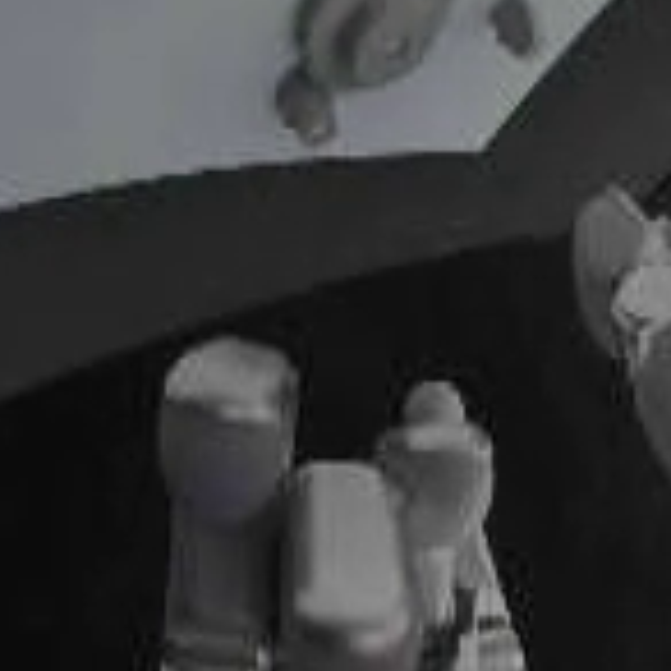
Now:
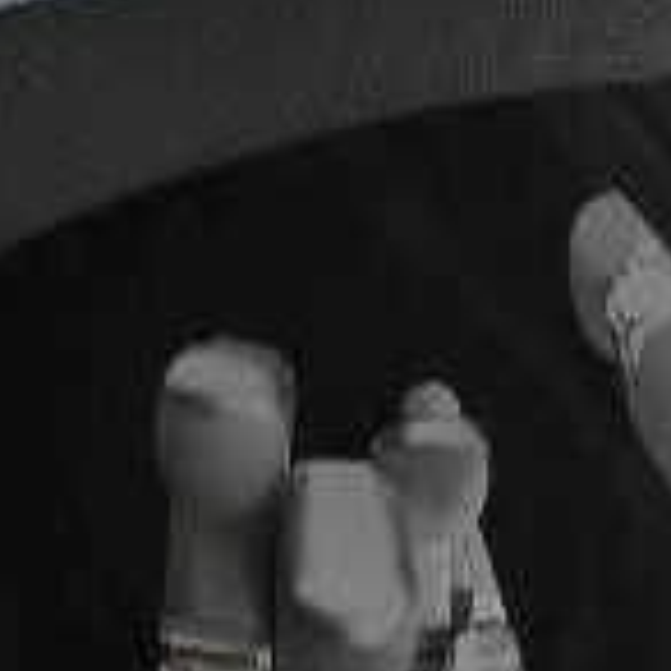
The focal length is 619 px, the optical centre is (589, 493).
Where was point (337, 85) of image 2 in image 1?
[246, 274]
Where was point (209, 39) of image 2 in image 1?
[100, 250]
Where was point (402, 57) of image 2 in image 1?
[313, 243]
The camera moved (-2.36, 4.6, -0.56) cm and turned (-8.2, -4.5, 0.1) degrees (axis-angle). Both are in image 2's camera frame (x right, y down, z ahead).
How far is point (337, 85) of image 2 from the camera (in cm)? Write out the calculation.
Same point in image 1: (246, 274)
Lens distortion: too large to triangulate
Estimated depth ≈ 30.8 cm
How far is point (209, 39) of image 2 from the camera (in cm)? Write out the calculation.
Same point in image 1: (100, 250)
Lens distortion: too large to triangulate
Estimated depth ≈ 20.7 cm
